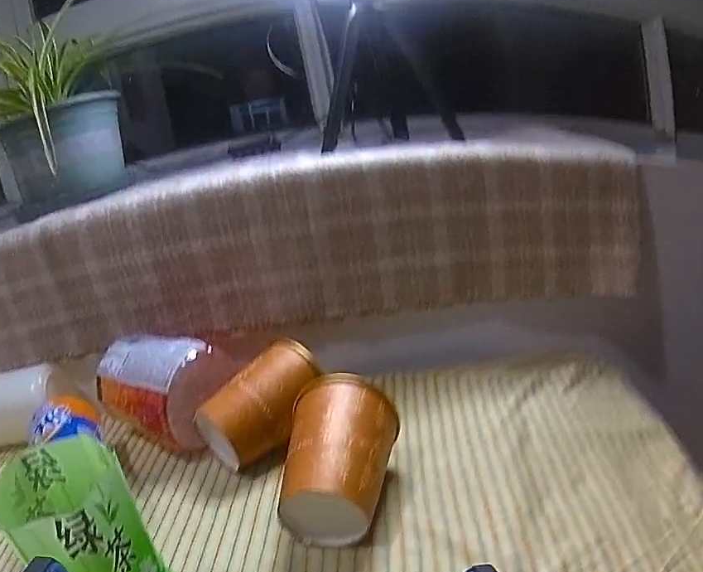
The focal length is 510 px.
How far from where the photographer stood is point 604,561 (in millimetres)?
235

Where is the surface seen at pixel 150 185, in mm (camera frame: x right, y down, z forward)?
(-197, -110, 486)

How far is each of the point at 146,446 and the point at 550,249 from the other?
39.1cm

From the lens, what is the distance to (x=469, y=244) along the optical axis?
0.431 meters

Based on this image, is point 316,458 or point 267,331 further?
point 267,331

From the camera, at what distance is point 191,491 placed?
329mm

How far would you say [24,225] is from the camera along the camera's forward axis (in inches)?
16.28

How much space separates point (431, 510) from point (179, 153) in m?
1.089

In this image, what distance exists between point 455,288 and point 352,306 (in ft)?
0.302

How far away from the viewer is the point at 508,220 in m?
0.427

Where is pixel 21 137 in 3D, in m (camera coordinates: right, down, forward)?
(-0.336, -0.184, 0.453)

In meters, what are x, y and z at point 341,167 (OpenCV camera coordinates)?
(-0.005, -0.096, 0.408)

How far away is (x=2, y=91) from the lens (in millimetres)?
435

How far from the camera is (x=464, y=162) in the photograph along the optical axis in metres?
0.411

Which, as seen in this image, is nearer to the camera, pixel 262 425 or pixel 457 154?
pixel 262 425

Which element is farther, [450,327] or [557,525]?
[450,327]

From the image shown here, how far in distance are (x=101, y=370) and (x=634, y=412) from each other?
445 millimetres

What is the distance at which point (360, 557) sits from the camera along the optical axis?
26.1 centimetres

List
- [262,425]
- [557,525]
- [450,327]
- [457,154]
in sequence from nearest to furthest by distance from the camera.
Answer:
[557,525] → [262,425] → [457,154] → [450,327]

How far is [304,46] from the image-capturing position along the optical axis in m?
1.081

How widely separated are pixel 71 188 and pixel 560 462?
52.4 centimetres

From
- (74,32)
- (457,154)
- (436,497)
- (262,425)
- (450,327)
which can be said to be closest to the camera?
(436,497)

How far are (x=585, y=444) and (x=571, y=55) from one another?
1.164 meters
